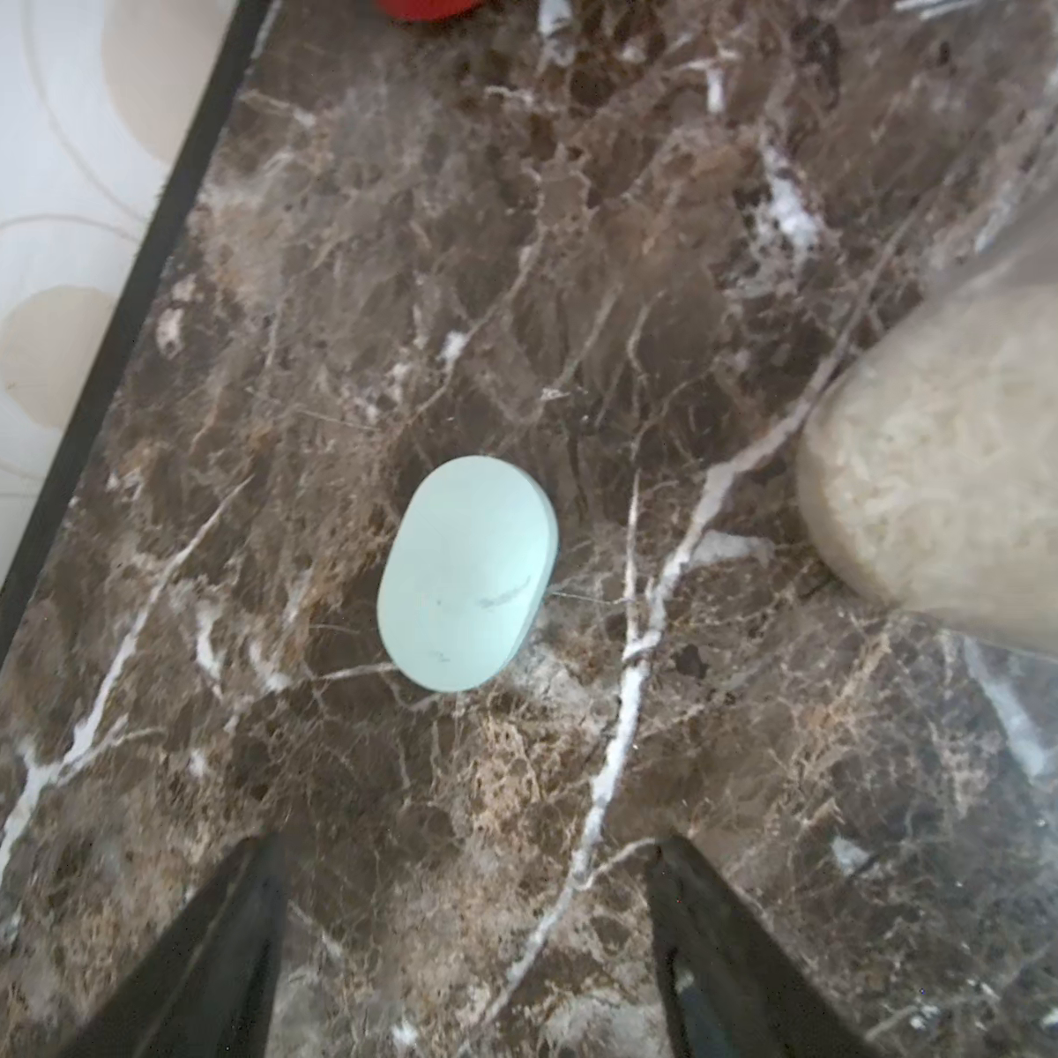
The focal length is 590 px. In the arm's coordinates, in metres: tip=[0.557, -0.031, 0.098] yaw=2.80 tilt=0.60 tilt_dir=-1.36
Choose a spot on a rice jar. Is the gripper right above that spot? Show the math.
Rice jar: at (1017, 450)
Going straight down, the gripper lands at: (558, 726)
Error right in the picture ≈ 0.092 m
Error up in the picture ≈ 0.064 m
Picture right, in the arm's axes = (cos(yaw), sin(yaw)) = (cos(2.80), sin(2.80)) = (-0.942, 0.335)
Picture up, in the arm's axes = (-sin(yaw), cos(yaw)) = (-0.335, -0.942)
Move = error right × picture right + error up × picture up = 0.092 × (-0.942, 0.335) + 0.064 × (-0.335, -0.942) = (-0.108, -0.029) m
Goal = tip + move = (0.557, -0.031) + (-0.108, -0.029) = (0.449, -0.060) m
Distance to move = √((-0.108)² + (-0.029)²) = 0.112 m
Lined up (within 0.02 m)? 0.112 ≥ 0.02, so no
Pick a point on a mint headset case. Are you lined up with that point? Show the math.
Mint headset case: at (467, 573)
Going straight down, the gripper lands at: (558, 726)
Error right in the picture ≈ -0.017 m
Error up in the picture ≈ 0.042 m
Picture right, in the arm's axes = (cos(yaw), sin(yaw)) = (cos(2.80), sin(2.80)) = (-0.942, 0.335)
Picture up, in the arm's axes = (-sin(yaw), cos(yaw)) = (-0.335, -0.942)
Move = error right × picture right + error up × picture up = -0.017 × (-0.942, 0.335) + 0.042 × (-0.335, -0.942) = (0.002, -0.045) m
Goal = tip + move = (0.557, -0.031) + (0.002, -0.045) = (0.559, -0.076) m
Distance to move = √(0.002² + (-0.045)²) = 0.045 m
Lined up (within 0.02 m)? 0.045 ≥ 0.02, so no
